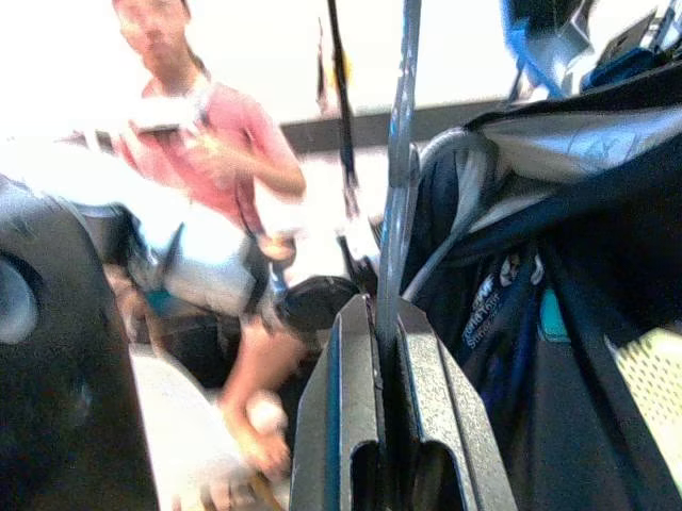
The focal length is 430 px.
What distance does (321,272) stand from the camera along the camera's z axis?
31.1 centimetres

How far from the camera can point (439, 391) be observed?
0.071 meters

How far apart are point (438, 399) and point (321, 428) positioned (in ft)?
0.064

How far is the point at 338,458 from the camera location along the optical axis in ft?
0.201

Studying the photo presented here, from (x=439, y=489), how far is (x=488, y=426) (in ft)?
0.040

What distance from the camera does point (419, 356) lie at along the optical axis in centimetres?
7.7

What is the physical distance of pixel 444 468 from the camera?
0.065 metres

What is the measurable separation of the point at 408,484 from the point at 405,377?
17 millimetres

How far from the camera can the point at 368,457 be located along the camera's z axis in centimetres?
6.4

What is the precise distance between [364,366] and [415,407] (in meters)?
0.011

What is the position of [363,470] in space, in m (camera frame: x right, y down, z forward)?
(0.003, 0.033, 0.064)

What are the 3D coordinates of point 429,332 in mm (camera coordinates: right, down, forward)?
(17, 15, 81)

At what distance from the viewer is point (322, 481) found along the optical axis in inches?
2.34

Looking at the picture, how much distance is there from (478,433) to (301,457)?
0.027m

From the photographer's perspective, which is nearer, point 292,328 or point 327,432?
point 327,432

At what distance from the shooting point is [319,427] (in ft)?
0.219

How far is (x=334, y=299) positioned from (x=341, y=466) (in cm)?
24.2

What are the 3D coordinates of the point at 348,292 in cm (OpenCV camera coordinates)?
(0.5, 2.9, 29.8)

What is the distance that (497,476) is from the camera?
6.2 centimetres
